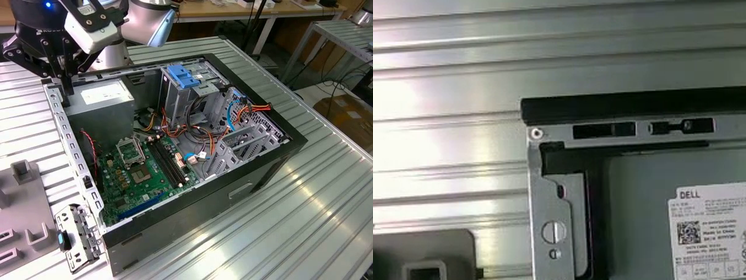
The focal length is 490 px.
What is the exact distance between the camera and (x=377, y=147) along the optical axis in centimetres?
38.6

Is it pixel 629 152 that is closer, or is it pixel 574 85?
pixel 629 152

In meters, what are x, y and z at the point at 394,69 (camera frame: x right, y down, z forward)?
(-0.128, -0.054, 0.394)

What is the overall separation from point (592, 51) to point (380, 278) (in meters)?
0.237

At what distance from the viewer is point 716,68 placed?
1.247 ft

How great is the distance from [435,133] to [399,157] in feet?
0.109

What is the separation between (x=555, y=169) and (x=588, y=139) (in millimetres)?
19

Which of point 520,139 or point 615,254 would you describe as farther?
point 520,139

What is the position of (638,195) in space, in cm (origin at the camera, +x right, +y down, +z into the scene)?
(3.5, 2.5, 21.3)

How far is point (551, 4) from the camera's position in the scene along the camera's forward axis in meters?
0.394

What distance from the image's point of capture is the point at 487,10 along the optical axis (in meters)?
0.396

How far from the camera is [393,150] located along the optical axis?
1.265 ft

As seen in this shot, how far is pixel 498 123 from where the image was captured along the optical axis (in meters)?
0.383

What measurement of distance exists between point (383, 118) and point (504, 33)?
11.5 centimetres

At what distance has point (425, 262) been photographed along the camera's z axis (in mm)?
331

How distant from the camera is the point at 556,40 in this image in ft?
1.279

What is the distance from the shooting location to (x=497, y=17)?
395mm

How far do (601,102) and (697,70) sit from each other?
19.8cm

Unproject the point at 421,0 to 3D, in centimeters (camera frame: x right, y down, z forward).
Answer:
(-10.7, -10.8, 40.0)

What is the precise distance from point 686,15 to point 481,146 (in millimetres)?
191
